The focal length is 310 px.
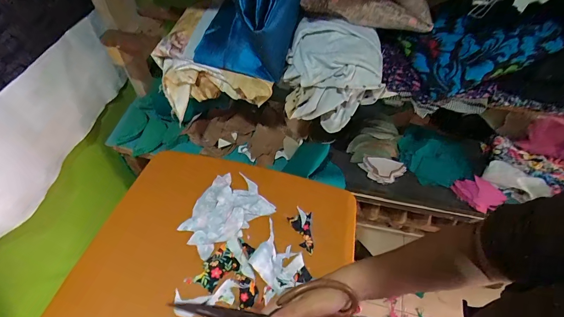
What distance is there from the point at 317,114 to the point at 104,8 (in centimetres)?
57.9

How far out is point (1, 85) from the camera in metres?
0.606

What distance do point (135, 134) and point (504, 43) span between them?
84.6cm

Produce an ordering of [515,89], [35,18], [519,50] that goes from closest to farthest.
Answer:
[519,50] < [515,89] < [35,18]

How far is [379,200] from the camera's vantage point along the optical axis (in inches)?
30.79

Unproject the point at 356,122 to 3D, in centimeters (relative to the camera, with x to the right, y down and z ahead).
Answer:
(19.9, -9.7, 83.4)

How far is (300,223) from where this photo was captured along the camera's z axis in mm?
618

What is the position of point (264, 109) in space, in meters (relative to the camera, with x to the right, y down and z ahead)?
(-0.050, -0.139, 0.885)

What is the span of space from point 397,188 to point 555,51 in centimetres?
39.8

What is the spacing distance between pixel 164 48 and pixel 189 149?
0.307m

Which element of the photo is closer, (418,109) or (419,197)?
(418,109)

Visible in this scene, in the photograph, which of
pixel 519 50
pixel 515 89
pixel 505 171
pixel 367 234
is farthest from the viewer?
pixel 367 234

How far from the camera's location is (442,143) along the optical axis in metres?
0.850

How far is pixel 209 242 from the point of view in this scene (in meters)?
0.587

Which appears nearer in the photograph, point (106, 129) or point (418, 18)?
point (418, 18)

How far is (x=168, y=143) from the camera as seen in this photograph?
0.848m

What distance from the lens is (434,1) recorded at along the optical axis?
2.051 feet

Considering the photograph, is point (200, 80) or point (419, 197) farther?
point (419, 197)

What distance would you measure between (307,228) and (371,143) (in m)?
0.327

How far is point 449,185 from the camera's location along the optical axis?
782 millimetres

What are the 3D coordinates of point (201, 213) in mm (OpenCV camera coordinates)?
(-161, 110, 620)

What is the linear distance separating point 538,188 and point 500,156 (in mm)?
109

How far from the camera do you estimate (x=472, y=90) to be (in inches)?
22.14
